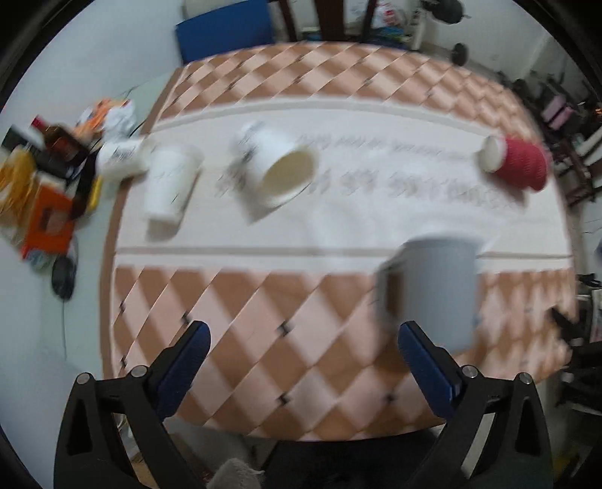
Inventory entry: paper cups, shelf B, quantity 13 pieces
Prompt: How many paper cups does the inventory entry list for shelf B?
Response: The entry lists 13 pieces.

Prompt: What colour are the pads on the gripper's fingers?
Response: The pads on the gripper's fingers are dark blue.

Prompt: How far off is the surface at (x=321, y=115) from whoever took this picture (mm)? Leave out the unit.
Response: 277

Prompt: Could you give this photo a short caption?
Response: Gripper above cups on a table

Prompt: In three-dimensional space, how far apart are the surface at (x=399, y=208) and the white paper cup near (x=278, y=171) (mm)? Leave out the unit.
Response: 141

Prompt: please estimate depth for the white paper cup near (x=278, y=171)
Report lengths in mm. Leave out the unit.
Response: 235

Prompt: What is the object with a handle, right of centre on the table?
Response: A grey mug

